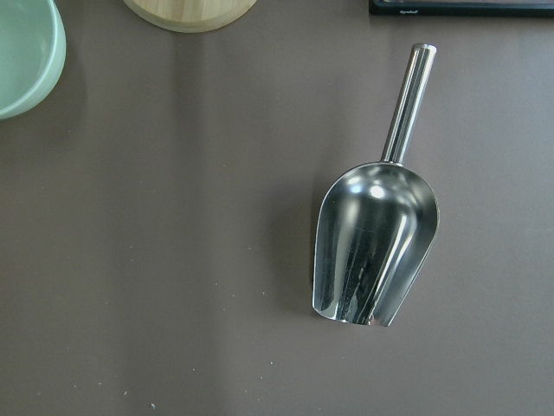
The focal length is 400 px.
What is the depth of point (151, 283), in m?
0.357
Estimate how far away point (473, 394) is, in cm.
36.6
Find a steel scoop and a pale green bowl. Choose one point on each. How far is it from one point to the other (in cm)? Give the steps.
Steel scoop: at (377, 223), depth: about 34.2 cm
Pale green bowl: at (31, 26), depth: about 33.9 cm
Difference across the image: about 33.9 cm
Depth difference = 34.2 - 33.9 = 0.3 cm
Total distance = sqrt(difference across the image^2 + depth difference^2) = sqrt(33.9^2 + 0.3^2) = 33.9 cm
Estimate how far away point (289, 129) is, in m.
0.358
